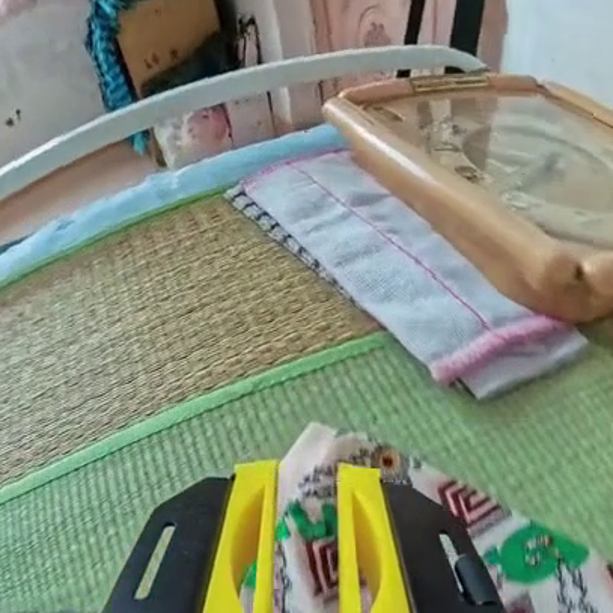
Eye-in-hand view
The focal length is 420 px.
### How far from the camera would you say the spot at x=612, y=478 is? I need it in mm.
219

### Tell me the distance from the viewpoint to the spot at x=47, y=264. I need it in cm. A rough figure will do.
48

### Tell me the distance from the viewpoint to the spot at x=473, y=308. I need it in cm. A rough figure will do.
30

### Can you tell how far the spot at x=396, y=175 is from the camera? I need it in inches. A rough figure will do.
15

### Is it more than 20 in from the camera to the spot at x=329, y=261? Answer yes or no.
no

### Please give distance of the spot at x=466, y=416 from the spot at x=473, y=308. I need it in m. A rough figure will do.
0.08

